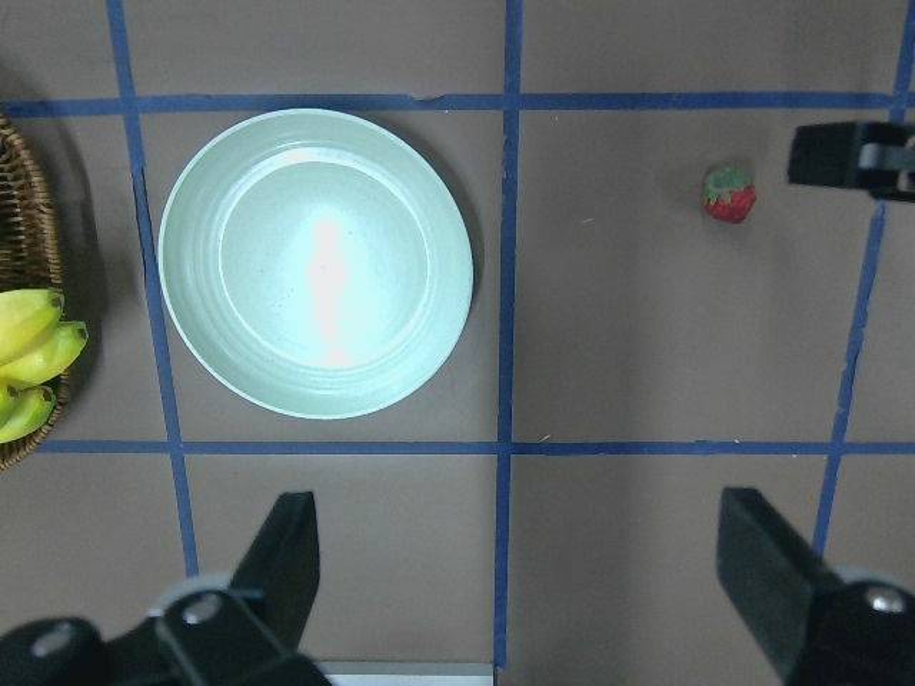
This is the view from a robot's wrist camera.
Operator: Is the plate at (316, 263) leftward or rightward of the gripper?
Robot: left
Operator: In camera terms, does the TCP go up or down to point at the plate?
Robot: up
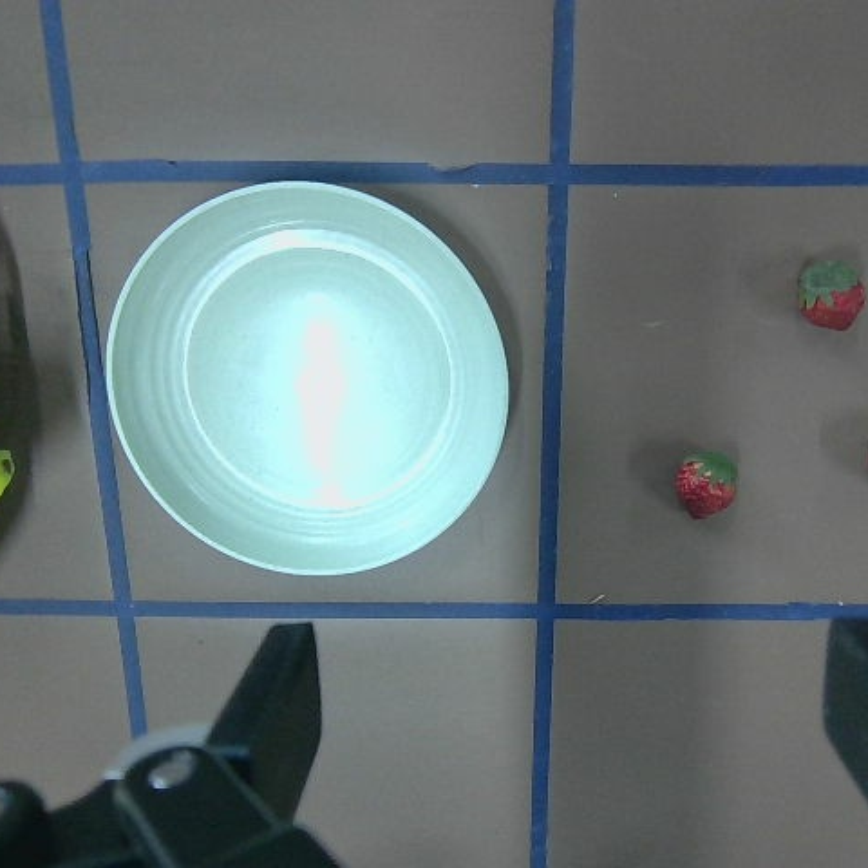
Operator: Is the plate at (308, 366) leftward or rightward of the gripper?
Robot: left
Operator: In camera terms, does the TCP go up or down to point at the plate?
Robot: up
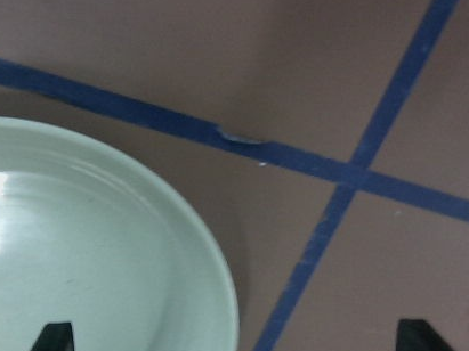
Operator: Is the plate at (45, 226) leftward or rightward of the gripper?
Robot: left
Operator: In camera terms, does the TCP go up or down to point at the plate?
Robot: up
